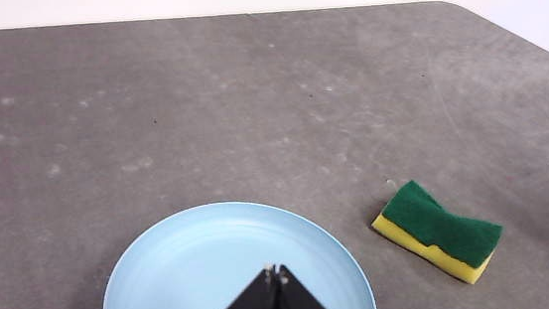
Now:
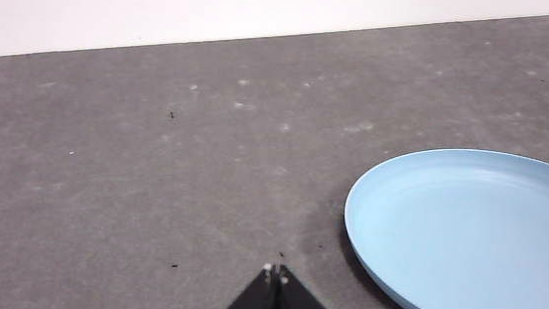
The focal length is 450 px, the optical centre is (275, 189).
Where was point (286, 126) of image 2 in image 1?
[56, 168]
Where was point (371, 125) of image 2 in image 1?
[151, 161]
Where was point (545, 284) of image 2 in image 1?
out of view
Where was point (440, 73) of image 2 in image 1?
[224, 86]
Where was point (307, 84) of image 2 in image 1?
[84, 103]
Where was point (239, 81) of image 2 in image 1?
[2, 100]
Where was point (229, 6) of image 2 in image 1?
out of view
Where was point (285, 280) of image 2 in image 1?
on the gripper
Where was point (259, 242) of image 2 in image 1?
out of view
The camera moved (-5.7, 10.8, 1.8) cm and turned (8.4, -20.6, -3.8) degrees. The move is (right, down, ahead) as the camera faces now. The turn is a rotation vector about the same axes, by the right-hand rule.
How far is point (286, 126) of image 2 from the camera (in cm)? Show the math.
Match in image 1: (56, 168)
Lens distortion: small
Without the rotation = (56, 168) rotated by (-8.4, 20.6, 3.8) degrees = (232, 226)
Shift in y = 226 - 126 = 100 px
Pixels from centre = 226 - 189 = 37 px
Depth = (focal length * move down - pixels from centre * move ahead) / shift = (450 * 10.8 - 37 * 1.8) / 100 = (4860 - 66.6) / 100 = 4793.4 / 100 = 47.9 cm
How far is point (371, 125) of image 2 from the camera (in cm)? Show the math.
Match in image 1: (151, 161)
Lens distortion: small
Without the rotation = (151, 161) rotated by (-8.4, 20.6, 3.8) degrees = (316, 225)
Shift in y = 225 - 125 = 100 px
Pixels from centre = 225 - 189 = 36 px
Depth = (focal length * move down - pixels from centre * move ahead) / shift = (450 * 10.8 - 36 * 1.8) / 100 = (4860 - 64.8) / 100 = 4795.2 / 100 = 48.0 cm
